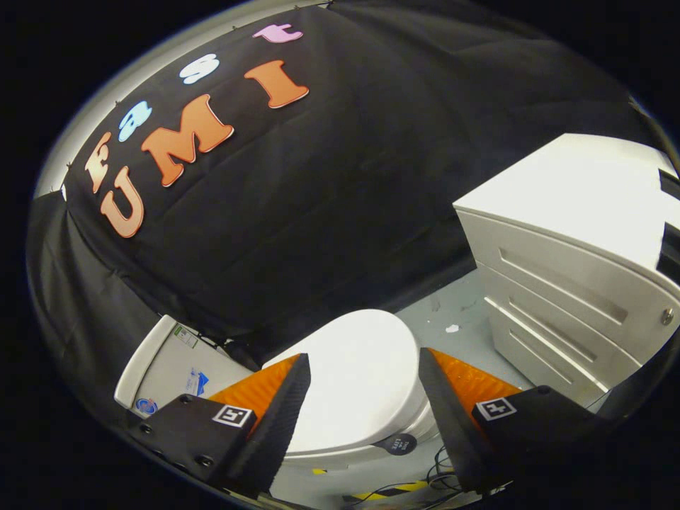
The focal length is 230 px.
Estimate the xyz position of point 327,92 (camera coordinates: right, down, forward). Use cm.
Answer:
(-7.6, -77.6, 70.8)

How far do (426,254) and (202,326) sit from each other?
1.386 metres

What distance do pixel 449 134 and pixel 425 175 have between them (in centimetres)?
27.3

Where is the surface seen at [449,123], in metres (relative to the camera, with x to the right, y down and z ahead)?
(0.476, -0.697, 0.780)

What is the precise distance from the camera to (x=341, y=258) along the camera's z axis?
1089 mm

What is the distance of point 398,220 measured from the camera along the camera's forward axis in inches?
41.06

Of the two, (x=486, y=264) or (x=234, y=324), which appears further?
(x=234, y=324)

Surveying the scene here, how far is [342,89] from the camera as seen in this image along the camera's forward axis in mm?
708

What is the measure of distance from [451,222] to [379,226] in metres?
0.410

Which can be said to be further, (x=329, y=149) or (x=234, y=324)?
(x=234, y=324)

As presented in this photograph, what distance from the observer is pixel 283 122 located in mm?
746

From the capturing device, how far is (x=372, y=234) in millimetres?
1057

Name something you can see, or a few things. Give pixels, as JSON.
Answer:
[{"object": "closed toilet lid", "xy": [356, 382]}]

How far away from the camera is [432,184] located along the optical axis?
0.961m

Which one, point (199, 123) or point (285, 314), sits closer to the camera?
point (199, 123)

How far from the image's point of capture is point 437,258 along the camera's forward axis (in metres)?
1.218

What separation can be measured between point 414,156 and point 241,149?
73.6cm

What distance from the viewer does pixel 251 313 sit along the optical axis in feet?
3.723
